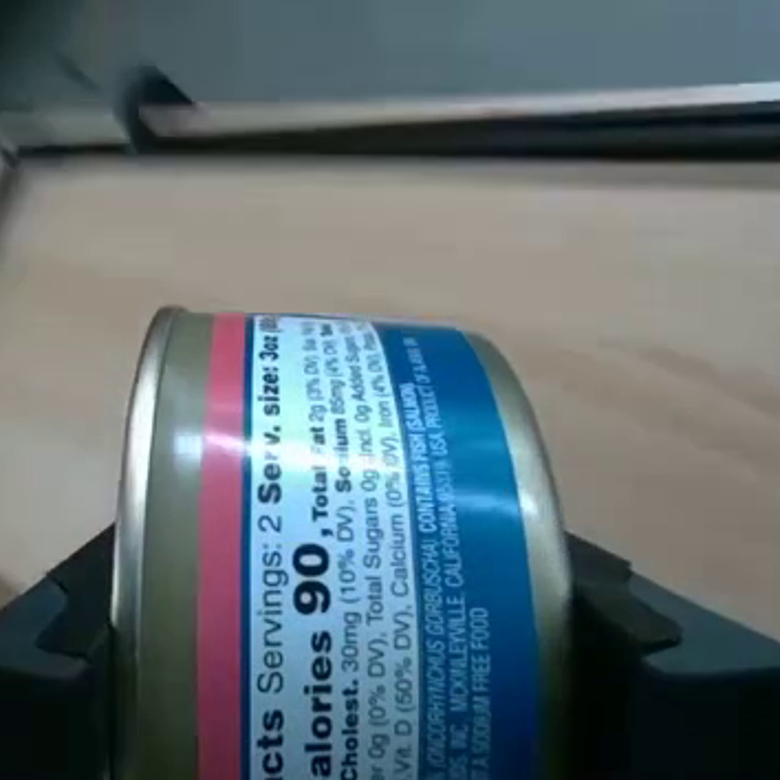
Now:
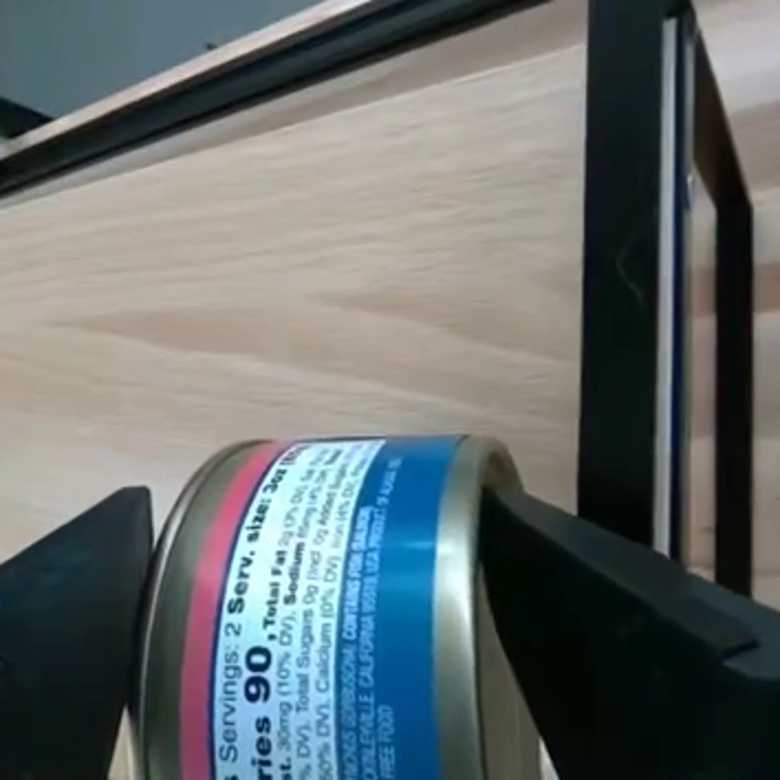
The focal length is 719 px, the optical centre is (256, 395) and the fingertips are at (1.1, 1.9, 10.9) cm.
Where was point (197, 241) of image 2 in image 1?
[449, 256]
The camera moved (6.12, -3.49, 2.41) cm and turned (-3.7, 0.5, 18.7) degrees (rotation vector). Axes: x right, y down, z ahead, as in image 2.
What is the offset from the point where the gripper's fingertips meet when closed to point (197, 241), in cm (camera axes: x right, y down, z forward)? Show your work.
Same point in image 1: (449, 256)
Lens distortion: small
Corrected for the turn = (449, 256) rotated by (3.7, -0.5, -18.7) degrees = (383, 154)
Parallax in x = 383 − 197 = 186 px
Pixels from centre = 383 − 256 = 127 px
Depth = (focal length × move right − pixels from centre × move ahead) / parallax = (719 × 6.12 − 127 × 2.41) / 186 = (4400.28 − 306.07) / 186 = 4094.21 / 186 = 22.0 cm
Right of the camera = (x − centre x) × depth / focal length = (197 − 256) × 22.0 / 719 = -1.8 cm
Down from the camera = (y − centre y) × depth / focal length = (241 − 395) × 22.0 / 719 = -4.7 cm
From the fingertips = (right, down, depth) − fingertips = (-1.8, -4.7, 22.0) − (1.1, 1.9, 10.9) = (-2.9, -6.6, 11.1) cm
Would the fingertips close on that exact spot? no
